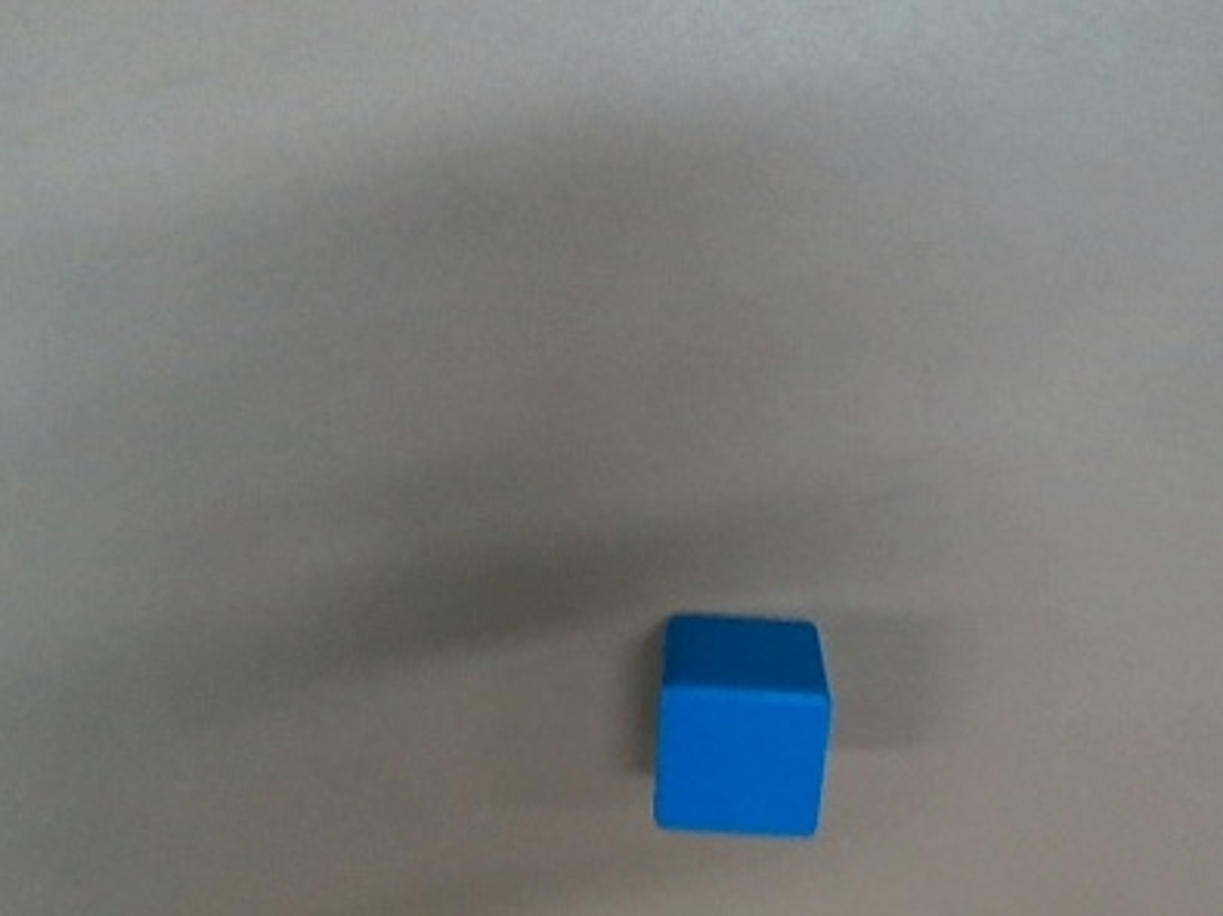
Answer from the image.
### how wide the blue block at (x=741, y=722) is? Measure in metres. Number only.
0.052

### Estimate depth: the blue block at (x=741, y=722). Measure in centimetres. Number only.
34.9

